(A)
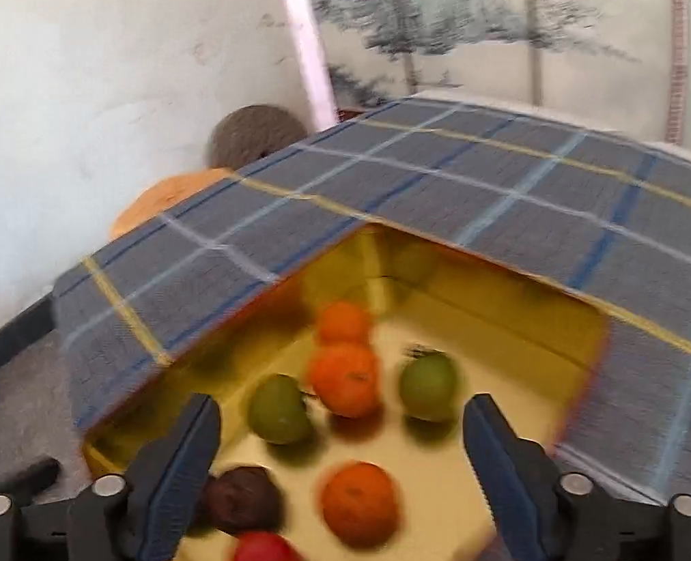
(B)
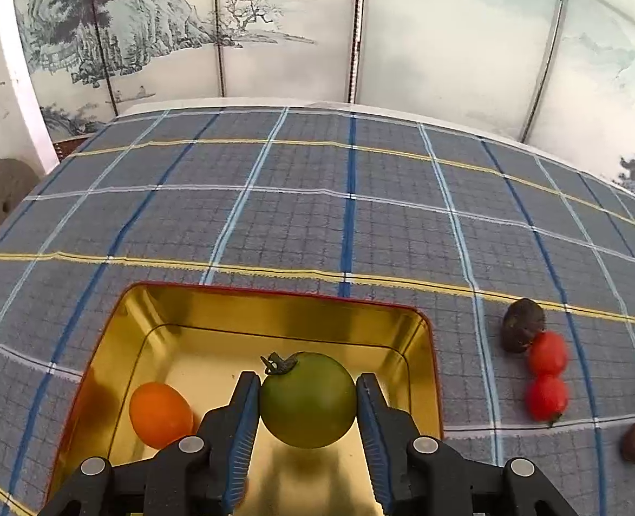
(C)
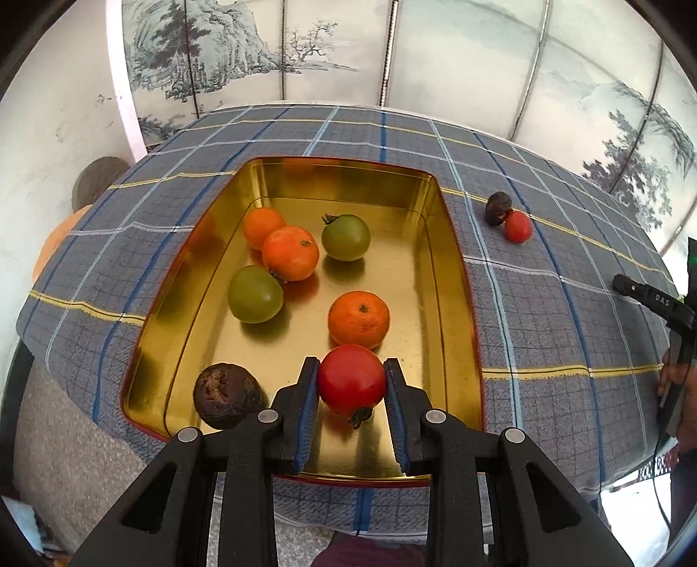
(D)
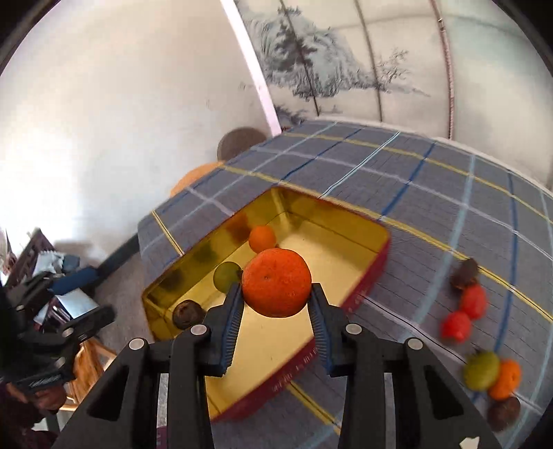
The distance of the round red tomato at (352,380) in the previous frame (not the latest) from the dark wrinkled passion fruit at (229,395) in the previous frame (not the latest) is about 7 centimeters.
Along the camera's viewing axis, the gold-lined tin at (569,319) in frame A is 20 centimeters out.
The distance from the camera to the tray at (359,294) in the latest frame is 17 centimeters.
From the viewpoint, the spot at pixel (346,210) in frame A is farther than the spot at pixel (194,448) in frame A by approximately 32 centimeters.
